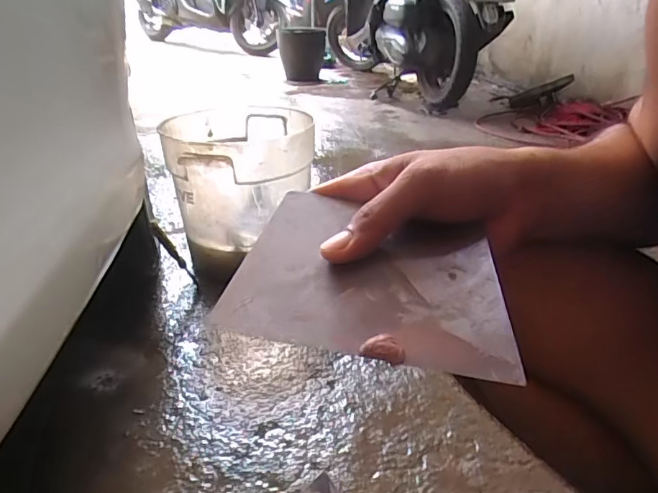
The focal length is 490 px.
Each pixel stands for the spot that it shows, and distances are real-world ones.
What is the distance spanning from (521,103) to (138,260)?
1828 mm

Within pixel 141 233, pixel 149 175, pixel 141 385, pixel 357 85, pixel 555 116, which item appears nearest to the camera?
pixel 141 385

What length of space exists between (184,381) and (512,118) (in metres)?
1.742

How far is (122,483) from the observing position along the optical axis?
0.617 metres

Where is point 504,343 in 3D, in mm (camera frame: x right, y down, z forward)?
(83, 46, 232)

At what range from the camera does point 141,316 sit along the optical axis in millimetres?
899

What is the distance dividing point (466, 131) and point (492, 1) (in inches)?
18.41

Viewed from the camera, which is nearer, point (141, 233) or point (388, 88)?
point (141, 233)

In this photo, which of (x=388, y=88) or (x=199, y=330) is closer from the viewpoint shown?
(x=199, y=330)

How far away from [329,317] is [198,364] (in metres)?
0.618

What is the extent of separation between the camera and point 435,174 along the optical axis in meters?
0.253

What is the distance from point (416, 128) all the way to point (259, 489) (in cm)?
158.6

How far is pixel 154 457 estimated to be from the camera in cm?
64.4

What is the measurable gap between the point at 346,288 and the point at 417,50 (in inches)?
82.20

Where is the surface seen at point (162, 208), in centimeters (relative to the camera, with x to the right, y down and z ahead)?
(-46.0, -10.5, 137.3)

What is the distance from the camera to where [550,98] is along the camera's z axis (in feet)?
6.830

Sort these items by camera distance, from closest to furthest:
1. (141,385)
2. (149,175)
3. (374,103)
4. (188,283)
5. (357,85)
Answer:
(141,385), (188,283), (149,175), (374,103), (357,85)

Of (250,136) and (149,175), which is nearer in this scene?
(250,136)

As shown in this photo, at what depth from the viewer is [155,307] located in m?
0.932

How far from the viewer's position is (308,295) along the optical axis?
0.808 feet

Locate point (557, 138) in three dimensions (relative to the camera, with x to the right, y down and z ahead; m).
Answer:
(0.843, -0.399, 1.804)

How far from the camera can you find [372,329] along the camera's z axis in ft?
0.767

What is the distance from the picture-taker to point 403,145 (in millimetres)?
1649
